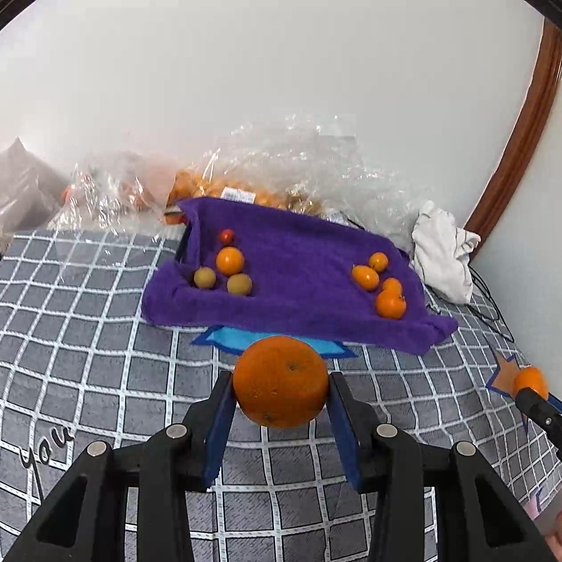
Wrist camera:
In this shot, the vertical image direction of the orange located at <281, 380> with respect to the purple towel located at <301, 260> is down.
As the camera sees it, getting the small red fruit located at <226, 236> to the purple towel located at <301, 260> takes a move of 0.101 m to the right, 0.027 m down and 0.035 m forward.
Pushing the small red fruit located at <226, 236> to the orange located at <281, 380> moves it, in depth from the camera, closer
